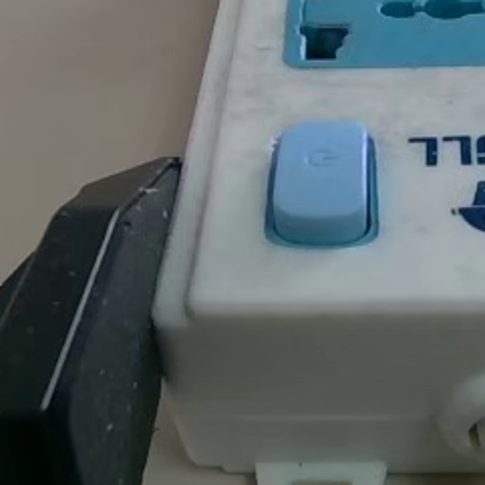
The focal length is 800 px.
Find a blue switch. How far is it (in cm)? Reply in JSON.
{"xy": [320, 174], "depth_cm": 9.1}
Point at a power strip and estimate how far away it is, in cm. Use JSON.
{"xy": [415, 254], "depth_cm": 8.5}
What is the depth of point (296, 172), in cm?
9.1
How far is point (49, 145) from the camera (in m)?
0.15
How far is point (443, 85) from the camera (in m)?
0.11
